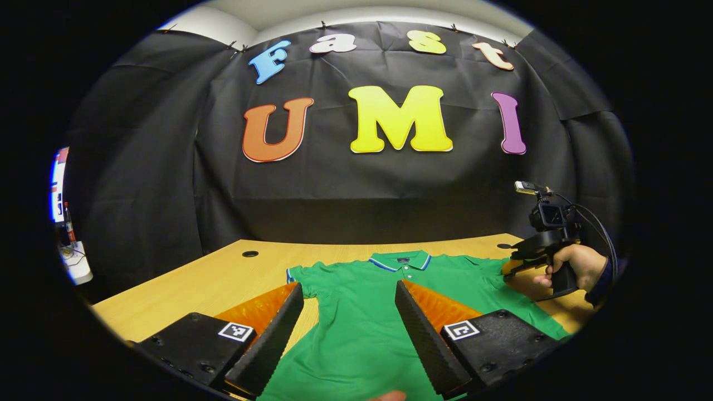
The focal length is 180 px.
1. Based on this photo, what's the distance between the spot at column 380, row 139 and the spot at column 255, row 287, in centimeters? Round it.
57
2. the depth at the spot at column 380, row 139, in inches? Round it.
21
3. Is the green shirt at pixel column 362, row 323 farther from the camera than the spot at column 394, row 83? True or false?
false
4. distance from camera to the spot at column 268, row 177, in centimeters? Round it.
56
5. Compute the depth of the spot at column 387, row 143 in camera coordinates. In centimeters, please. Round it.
52
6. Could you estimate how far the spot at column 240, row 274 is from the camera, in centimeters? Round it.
34
